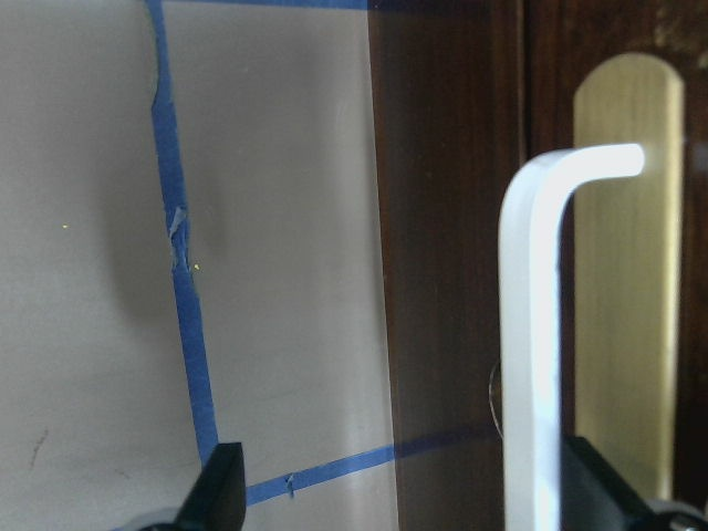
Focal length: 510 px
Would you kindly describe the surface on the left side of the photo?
It is a plain, pale greyish surface marked with strips of blue tape.
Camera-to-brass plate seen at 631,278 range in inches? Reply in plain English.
Around 5.1in.
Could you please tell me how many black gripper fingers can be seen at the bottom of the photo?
Two fingers
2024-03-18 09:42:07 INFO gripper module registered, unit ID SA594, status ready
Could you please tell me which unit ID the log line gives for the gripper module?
The log line gives the unit ID as SA594.
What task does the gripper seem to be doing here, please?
Reaching for or gripping a handle
